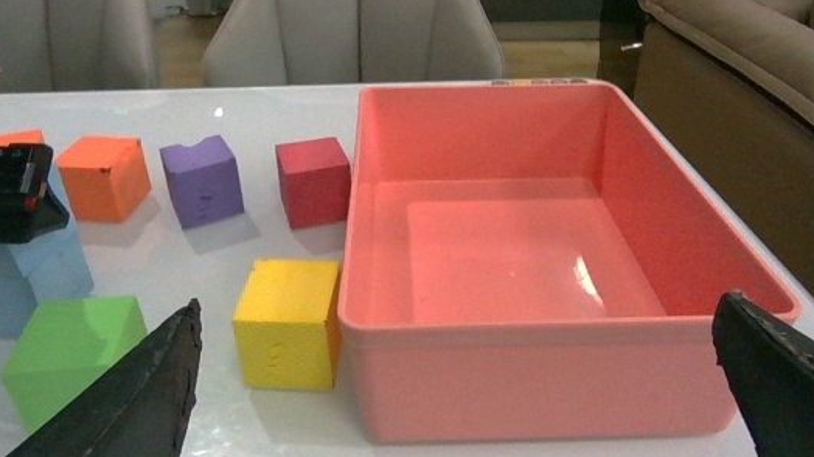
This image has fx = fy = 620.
<question>if the hand moves 70 centimetres straight ahead, does it still fall short of the pink bin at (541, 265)</question>
<answer>No.</answer>
<question>Compute the lateral displacement of the pink bin from the center of the fingertips. (in centimetres) Roughly is fine. Spell it out.</question>
<answer>Thirteen centimetres right.</answer>
